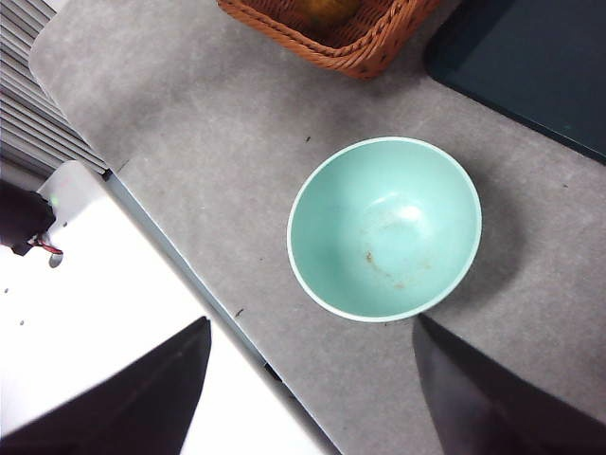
> How far forward, along the gripper's axis, is the brown wicker basket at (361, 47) from the tips of the jaws?
around 225 mm
> How far forward, along the gripper's axis, is the teal bowl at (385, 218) from the tips of the jaws?
around 192 mm
> If I want the fingers aimed exactly at the brown wicker basket, how do I shift them without going forward?
35 mm to the right, 80 mm up
> how much do we shift the wrist sideways to center the fingers on the teal bowl
55 mm to the right
